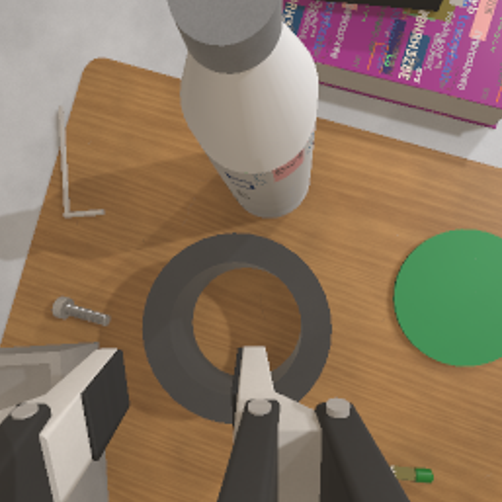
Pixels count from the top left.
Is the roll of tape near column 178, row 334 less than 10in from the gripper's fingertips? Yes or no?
yes
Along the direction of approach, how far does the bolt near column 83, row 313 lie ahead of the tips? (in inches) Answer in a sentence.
Along where the gripper points, the separation between its tips and the bolt near column 83, row 313 is 6.0in.
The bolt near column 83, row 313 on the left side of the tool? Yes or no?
yes
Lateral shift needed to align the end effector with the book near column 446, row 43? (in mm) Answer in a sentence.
With respect to the gripper tips, the lateral displacement of the book near column 446, row 43 is 134mm to the right.
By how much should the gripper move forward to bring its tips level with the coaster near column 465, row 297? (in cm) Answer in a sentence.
Along where the gripper points, the separation between its tips and the coaster near column 465, row 297 is 14.1cm.
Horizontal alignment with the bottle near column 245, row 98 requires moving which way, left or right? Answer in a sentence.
From the hand's current position, the bottle near column 245, row 98 is to the right.
